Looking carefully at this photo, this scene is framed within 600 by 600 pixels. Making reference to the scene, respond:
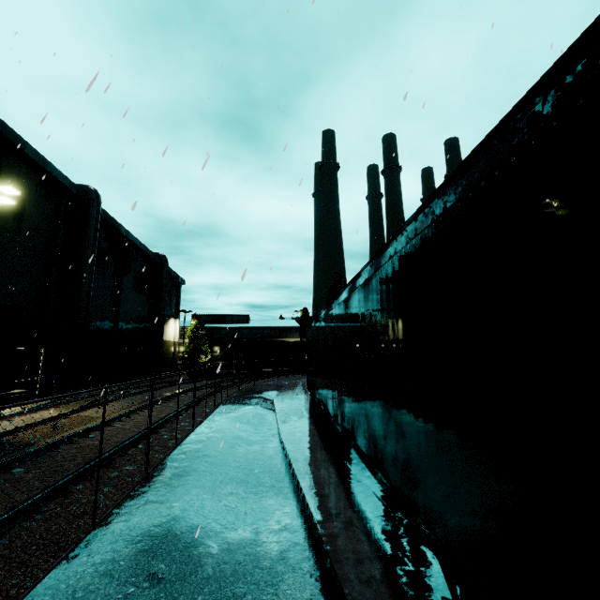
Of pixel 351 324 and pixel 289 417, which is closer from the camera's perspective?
pixel 351 324

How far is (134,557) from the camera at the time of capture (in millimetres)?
4082

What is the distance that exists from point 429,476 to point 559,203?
2229mm

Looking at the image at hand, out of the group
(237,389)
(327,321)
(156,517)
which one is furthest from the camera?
(237,389)

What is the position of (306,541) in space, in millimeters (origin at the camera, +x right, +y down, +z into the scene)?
(98, 3869, 4809)

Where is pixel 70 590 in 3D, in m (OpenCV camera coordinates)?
(-2.66, 3.37, 3.48)

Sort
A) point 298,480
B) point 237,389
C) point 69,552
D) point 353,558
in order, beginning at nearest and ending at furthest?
point 353,558 < point 69,552 < point 298,480 < point 237,389

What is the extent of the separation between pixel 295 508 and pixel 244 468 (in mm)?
2486

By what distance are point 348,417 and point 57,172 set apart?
2636cm

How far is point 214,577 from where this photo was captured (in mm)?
4051

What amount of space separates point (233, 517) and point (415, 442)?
4.47 metres

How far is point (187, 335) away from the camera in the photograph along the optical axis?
4988 centimetres

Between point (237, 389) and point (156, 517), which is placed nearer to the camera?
point (156, 517)

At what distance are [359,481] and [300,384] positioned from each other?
18.8 metres

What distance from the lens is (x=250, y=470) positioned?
7.81m

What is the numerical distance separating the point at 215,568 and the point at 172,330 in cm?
4934

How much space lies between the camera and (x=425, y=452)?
2578 mm

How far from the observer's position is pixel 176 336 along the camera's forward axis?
165 ft

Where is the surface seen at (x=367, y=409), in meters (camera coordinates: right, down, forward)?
(0.96, 1.57, 4.31)

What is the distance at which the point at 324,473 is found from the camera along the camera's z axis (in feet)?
20.7

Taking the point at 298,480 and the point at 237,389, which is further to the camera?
the point at 237,389

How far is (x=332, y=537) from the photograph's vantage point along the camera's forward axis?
4.12 metres

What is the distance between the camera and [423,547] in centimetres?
389
